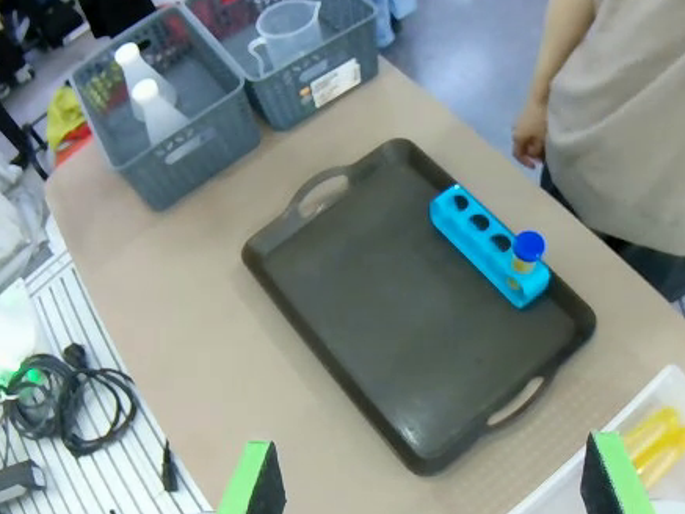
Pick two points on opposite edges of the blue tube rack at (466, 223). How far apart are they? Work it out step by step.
True size ≈ 17.5 cm
Edges: (440, 195), (539, 295)
Apparent size = √((539 − 440)² + (295 − 195)²) = 141 px
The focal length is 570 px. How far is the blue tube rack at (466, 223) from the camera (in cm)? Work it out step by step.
Depth = focal length × true size ÷ apparent size = 570 × 17.5 ÷ 141 = 70.7 cm
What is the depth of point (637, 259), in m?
0.85
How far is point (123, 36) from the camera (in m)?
0.80
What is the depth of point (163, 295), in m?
0.73
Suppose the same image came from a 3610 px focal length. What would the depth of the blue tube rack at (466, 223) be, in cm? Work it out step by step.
Depth = focal length × true size ÷ apparent size = 3610 × 17.5 ÷ 141 = 448.0 cm
